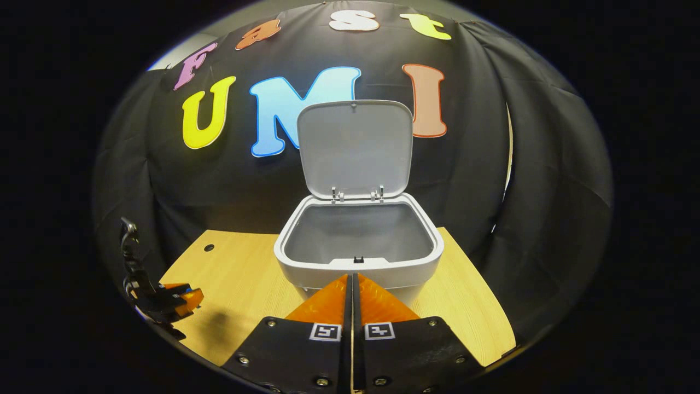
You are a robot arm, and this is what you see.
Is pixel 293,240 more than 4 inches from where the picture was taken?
Yes.
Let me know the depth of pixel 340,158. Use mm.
283 millimeters, roughly.
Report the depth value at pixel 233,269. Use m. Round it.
The camera is 0.45 meters from pixel 233,269.
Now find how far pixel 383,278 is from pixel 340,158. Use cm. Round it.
I'd say 22 centimeters.
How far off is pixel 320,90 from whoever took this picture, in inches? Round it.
Estimated at 15 inches.
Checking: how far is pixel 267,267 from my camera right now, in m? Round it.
0.48 meters, roughly.
